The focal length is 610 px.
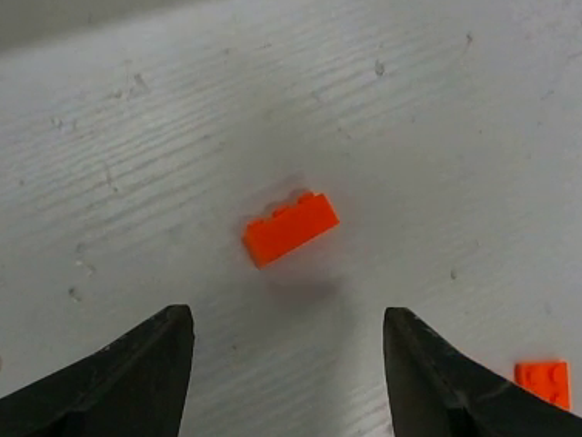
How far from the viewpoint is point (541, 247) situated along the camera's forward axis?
0.18m

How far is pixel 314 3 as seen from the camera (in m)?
0.18

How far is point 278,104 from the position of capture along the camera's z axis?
6.69 inches

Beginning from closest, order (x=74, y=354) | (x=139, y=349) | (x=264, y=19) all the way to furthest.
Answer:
1. (x=139, y=349)
2. (x=74, y=354)
3. (x=264, y=19)

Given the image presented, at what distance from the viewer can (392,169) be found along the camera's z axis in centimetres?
17.5

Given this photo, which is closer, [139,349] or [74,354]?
[139,349]

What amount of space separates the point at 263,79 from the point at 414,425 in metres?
0.10

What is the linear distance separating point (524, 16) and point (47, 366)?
174 millimetres

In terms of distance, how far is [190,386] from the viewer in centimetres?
15.3

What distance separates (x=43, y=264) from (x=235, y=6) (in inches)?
3.38

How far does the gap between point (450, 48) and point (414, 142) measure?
0.03m

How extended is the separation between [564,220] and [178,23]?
12.9cm

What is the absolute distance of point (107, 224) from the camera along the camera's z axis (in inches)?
6.08

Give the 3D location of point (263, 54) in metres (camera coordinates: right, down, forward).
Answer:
(-0.008, -0.045, 0.171)

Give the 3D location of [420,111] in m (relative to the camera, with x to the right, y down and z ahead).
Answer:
(0.039, -0.032, 0.180)

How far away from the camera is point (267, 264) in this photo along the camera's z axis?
162 millimetres

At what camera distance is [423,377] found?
0.320 ft

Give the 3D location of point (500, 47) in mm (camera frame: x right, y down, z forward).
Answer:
(66, -54, 190)

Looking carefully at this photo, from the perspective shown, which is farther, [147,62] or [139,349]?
[147,62]

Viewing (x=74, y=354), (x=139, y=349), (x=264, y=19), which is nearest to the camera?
(x=139, y=349)

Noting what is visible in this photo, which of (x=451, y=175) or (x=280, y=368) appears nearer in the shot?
(x=280, y=368)

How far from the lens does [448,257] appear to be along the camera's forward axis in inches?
6.90

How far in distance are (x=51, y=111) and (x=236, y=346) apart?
0.08m
